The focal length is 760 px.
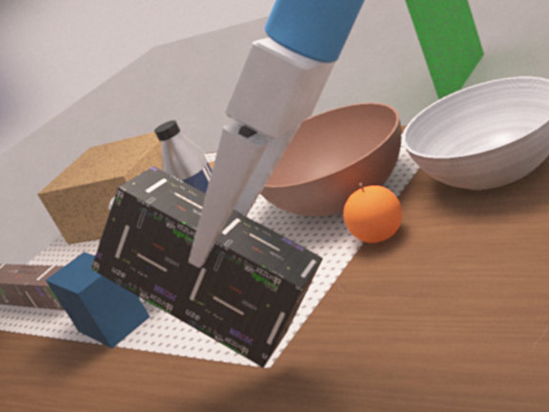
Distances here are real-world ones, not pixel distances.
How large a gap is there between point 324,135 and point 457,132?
185 millimetres

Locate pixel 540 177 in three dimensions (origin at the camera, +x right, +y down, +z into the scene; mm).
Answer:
(282, -31, 800)

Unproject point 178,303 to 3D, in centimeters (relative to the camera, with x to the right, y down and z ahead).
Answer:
(-8.2, 8.3, 65.0)

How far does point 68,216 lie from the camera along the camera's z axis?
1138mm

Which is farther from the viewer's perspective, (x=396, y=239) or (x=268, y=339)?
(x=396, y=239)

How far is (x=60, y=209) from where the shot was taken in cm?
113.6

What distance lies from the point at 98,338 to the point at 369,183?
35.1cm

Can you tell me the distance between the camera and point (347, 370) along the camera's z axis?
2.164 ft

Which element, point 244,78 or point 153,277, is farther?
point 153,277

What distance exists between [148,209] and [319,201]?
0.271 meters

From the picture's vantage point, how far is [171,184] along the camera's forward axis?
66.8 centimetres

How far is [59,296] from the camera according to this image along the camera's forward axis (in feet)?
2.901

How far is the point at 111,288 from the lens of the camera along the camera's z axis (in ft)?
2.768

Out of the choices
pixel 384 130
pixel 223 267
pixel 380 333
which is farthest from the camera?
pixel 384 130

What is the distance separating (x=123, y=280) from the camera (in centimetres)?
66.2

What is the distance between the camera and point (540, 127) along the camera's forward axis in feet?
2.445

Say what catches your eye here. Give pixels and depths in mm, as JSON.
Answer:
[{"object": "box", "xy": [19, 286], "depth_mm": 1011}, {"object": "bowl", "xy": [485, 128], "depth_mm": 897}, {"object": "block", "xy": [96, 302], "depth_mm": 834}]

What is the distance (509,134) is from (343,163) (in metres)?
0.218
